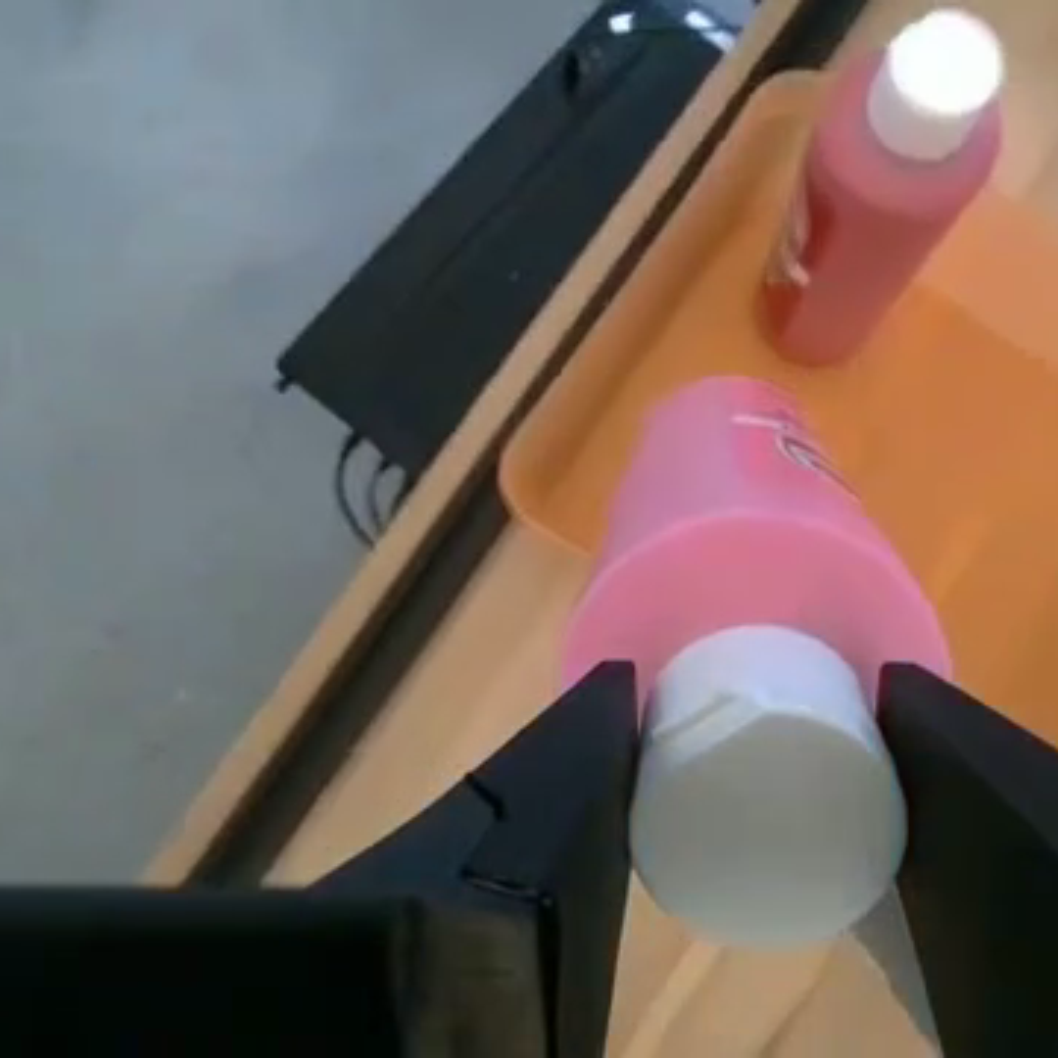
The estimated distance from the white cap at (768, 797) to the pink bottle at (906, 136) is 201 millimeters.
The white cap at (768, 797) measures 24 millimeters across.
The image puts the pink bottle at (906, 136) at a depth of 238 millimeters.
